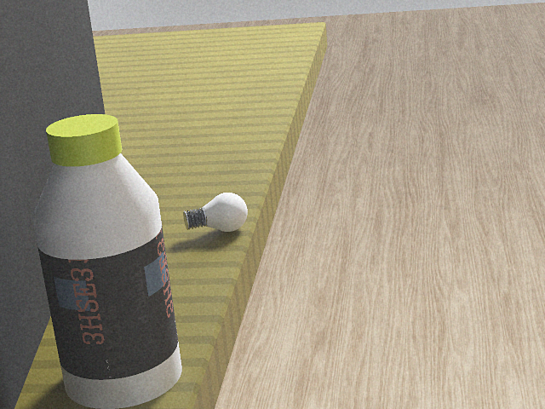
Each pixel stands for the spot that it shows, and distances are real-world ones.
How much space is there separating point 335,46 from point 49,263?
3.933m

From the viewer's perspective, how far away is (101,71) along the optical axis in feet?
3.379

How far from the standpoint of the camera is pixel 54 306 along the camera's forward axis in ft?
1.470

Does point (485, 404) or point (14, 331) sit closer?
point (14, 331)

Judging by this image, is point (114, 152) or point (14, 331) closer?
point (114, 152)

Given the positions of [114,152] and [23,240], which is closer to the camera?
[114,152]

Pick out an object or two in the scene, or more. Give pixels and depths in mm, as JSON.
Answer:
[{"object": "bulb", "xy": [219, 214], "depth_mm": 615}]

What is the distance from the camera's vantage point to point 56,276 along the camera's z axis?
438 mm

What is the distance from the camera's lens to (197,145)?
0.787 meters

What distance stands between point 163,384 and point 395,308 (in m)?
1.719

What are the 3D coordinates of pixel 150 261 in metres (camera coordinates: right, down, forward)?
(-0.052, 0.024, 0.443)

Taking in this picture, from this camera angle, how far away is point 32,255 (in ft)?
1.702

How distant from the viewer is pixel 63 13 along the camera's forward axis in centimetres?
64.3

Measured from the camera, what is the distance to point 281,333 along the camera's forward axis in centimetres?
209.3

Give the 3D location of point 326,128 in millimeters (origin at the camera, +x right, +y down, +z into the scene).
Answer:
(172, -242, 3299)

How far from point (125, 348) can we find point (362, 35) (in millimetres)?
4091

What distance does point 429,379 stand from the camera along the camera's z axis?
188.6cm

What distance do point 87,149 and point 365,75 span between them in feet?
11.384
